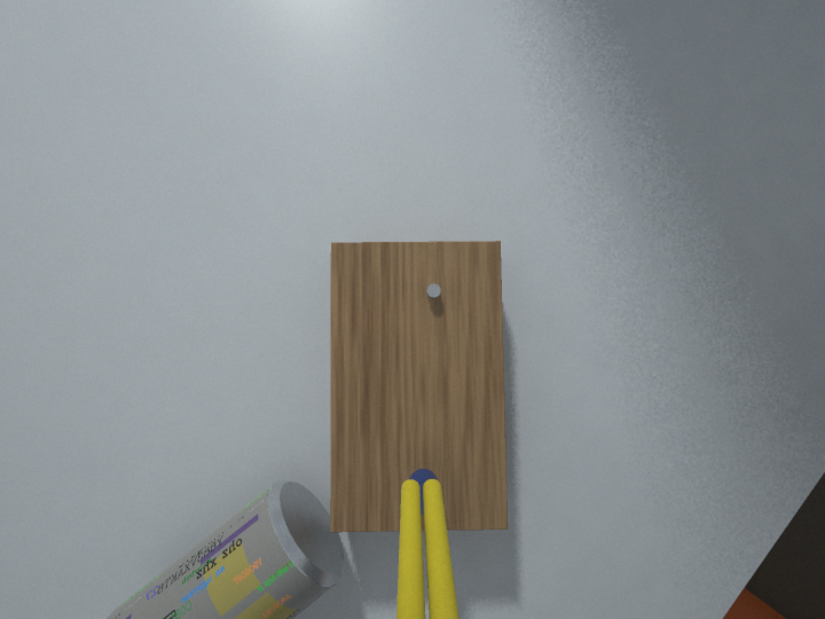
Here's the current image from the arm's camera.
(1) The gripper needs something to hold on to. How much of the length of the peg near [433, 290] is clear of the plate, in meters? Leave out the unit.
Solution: 0.008
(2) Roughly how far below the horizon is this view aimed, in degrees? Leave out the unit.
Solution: 86
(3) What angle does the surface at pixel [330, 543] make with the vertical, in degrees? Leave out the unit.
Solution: 0
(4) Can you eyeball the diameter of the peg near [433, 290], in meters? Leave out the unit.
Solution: 0.008
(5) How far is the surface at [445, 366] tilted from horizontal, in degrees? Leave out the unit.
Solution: 0
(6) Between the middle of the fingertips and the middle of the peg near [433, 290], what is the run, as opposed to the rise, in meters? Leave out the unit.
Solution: 0.074
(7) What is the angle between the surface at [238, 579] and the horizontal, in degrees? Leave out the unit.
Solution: 15
